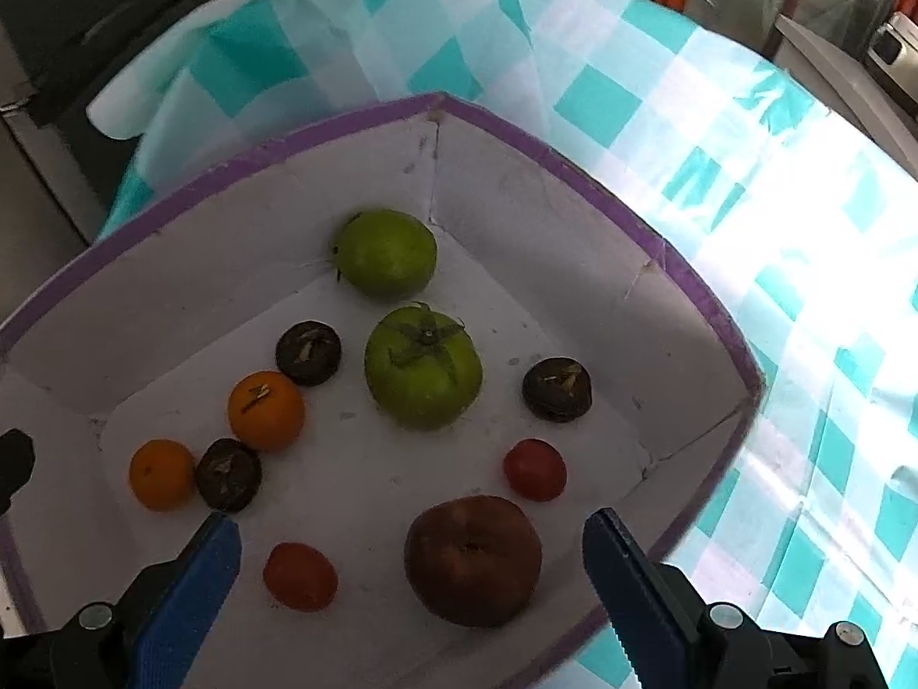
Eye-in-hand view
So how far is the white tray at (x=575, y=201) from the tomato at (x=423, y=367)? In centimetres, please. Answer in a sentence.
The distance separating the white tray at (x=575, y=201) and the tomato at (x=423, y=367) is roughly 12.1cm.
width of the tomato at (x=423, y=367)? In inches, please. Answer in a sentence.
Width-wise, the tomato at (x=423, y=367) comes in at 2.5in.
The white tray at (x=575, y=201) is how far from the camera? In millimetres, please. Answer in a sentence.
The distance from the camera to the white tray at (x=575, y=201) is 233mm.
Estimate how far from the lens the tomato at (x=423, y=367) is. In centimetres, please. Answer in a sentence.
From the lens, the tomato at (x=423, y=367) is about 24.0cm away.
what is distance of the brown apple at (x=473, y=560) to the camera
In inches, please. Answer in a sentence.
The depth of the brown apple at (x=473, y=560) is 7.9in.
